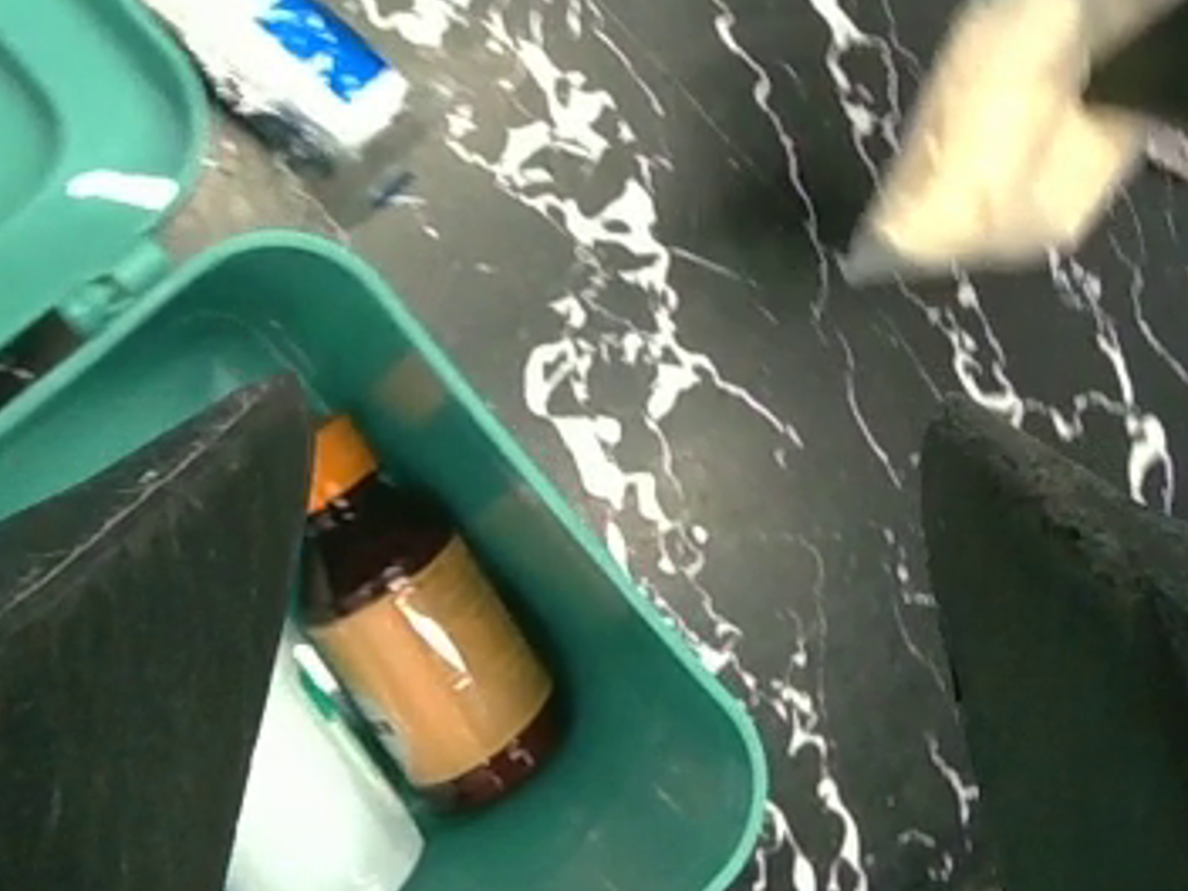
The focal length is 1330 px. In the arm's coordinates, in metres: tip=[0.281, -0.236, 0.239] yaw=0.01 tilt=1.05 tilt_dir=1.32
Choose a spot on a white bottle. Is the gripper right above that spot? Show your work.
White bottle: at (329, 845)
Spot straight below the gripper: (279, 414)
Error right in the image ≈ 0.007 m
Error up in the image ≈ -0.098 m
Image right, in the arm's axes = (cos(yaw), sin(yaw)) = (cos(0.01), sin(0.01)) = (1.000, 0.010)
Image up, in the arm's axes = (-sin(yaw), cos(yaw)) = (-0.010, 1.000)
Move = error right · image right + error up · image up = 0.007 · (1.000, 0.010) + (-0.098) · (-0.010, 1.000) = (0.008, -0.098) m
New position = tip + move = (0.281, -0.236) + (0.008, -0.098) = (0.289, -0.334) m
Distance to move = √(0.008² + (-0.098)²) = 0.098 m
Lined up (within 0.02 m)? 0.098 ≥ 0.02, so no
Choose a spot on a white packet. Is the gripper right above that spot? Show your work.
White packet: at (1004, 173)
Spot straight below the gripper: (279, 414)
Error right in the image ≈ 0.163 m
Error up in the image ≈ 0.060 m
Image right, in the arm's axes = (cos(yaw), sin(yaw)) = (cos(0.01), sin(0.01)) = (1.000, 0.010)
Image up, in the arm's axes = (-sin(yaw), cos(yaw)) = (-0.010, 1.000)
Move = error right · image right + error up · image up = 0.163 · (1.000, 0.010) + 0.060 · (-0.010, 1.000) = (0.162, 0.062) m
New position = tip + move = (0.281, -0.236) + (0.162, 0.062) = (0.443, -0.174) m
Distance to move = √(0.162² + 0.062²) = 0.173 m
Lined up (within 0.02 m)? 0.173 ≥ 0.02, so no
